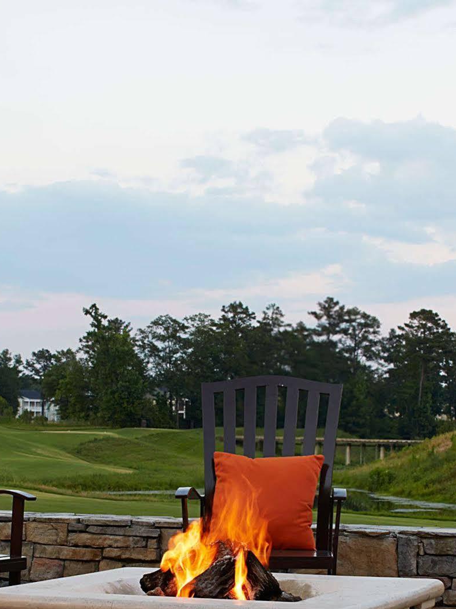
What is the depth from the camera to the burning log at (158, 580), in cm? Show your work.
Opposite edges: (139, 582), (176, 582)
Real size parallel to the image plane ≈ 11.0 cm
Size in the image = 176 − 139 = 37 px
Focal length ≈ 1100 px
Depth = focal length × real size / size in the image = 1100 × 11.0 / 37 = 327.0 cm
